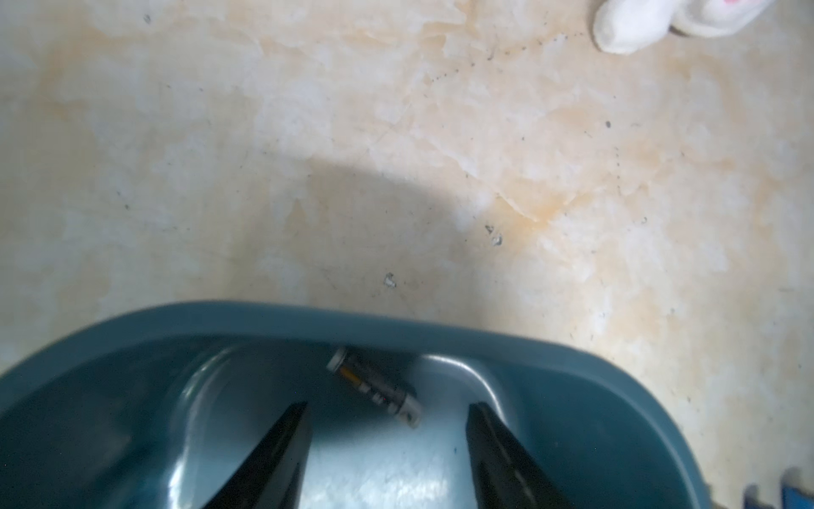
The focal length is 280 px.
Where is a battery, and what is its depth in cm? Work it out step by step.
Location: (346, 364)
Endpoints: (333, 355), (420, 417)
Size in the image = √((420 - 333)² + (417 - 355)²) = 107 px
Physical size ≈ 4.4 cm
Depth = focal length · physical size / size in the image = 280 · 4.4 / 107 = 11.5 cm
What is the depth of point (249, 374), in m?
0.11
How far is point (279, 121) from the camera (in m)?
0.12
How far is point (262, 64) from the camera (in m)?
0.12
